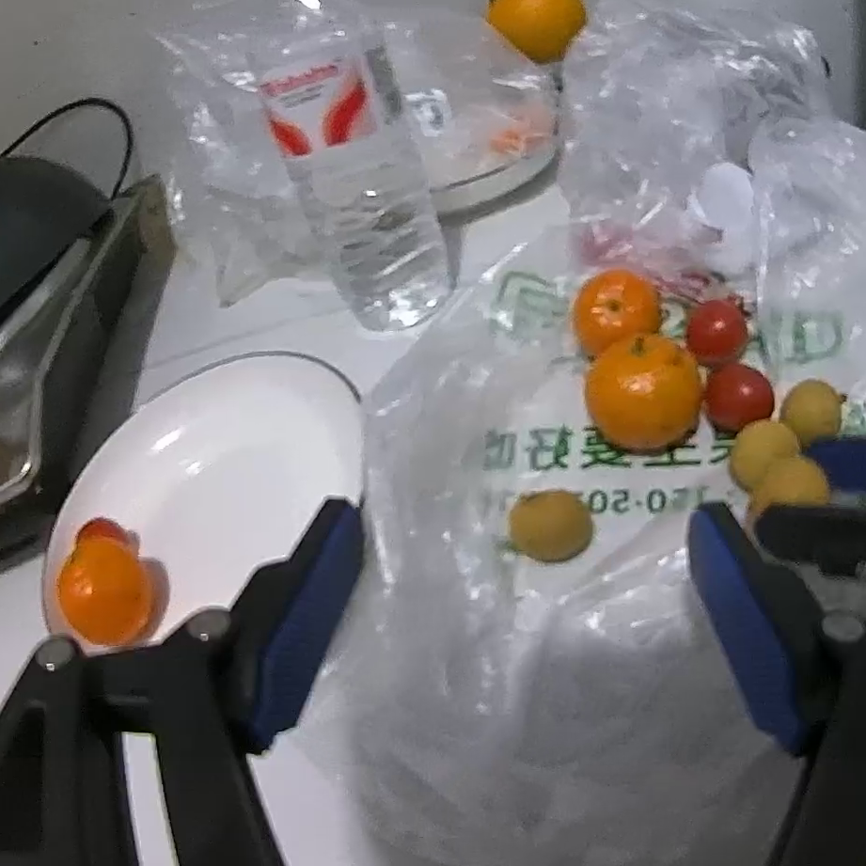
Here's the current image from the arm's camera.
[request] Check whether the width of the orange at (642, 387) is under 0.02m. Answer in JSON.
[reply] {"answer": false}
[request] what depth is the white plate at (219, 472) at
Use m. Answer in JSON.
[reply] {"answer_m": 0.248}
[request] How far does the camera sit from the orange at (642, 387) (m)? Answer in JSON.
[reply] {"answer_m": 0.200}
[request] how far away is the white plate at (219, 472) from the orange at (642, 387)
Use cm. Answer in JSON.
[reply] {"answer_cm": 19.9}
